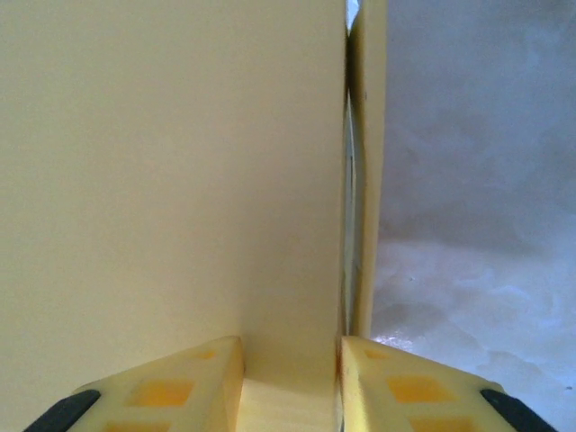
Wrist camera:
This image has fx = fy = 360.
Query: Which object, the surface at (x=152, y=128) or the surface at (x=190, y=404), has more distance to the camera? Tell me briefly.
Result: The surface at (x=152, y=128) is further away.
Query: Checking: how far is the surface at (x=152, y=128) from the surface at (x=469, y=146)? Tell me briefly.
Result: It's about 0.102 metres.
Query: What is the distance between the camera and the surface at (x=560, y=146)? Tell me briefly.
Result: Somewhere near 0.109 metres.
